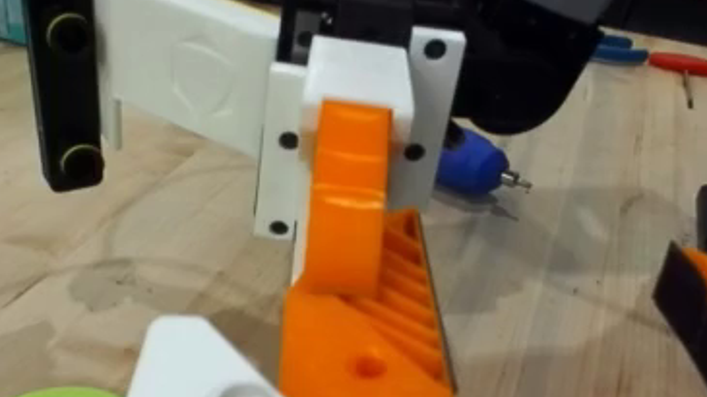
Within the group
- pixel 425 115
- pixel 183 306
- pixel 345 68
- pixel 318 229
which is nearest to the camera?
pixel 318 229

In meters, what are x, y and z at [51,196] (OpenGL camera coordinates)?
(-0.207, 0.001, -0.478)

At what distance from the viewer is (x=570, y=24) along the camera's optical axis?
12.15 inches

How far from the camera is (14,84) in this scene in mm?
628

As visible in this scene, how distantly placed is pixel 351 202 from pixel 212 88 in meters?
0.12

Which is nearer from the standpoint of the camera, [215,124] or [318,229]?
[318,229]

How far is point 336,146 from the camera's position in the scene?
5.47 inches

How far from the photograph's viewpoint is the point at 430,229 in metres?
0.49

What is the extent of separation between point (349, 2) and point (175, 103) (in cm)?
7.3

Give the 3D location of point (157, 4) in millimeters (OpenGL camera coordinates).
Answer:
(-61, 60, -222)

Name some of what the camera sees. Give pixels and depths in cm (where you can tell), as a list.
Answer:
- orange wedge (370, 359)
- blue-handled screwdriver (467, 163): 51.4 cm

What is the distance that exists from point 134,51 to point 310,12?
0.07 metres

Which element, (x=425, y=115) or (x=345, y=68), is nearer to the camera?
(x=345, y=68)

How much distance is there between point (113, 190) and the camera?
1.615ft

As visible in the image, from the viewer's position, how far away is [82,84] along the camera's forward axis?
0.782 ft

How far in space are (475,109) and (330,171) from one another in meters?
0.20

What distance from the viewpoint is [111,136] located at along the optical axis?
0.26 m

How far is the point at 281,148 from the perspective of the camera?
198 mm
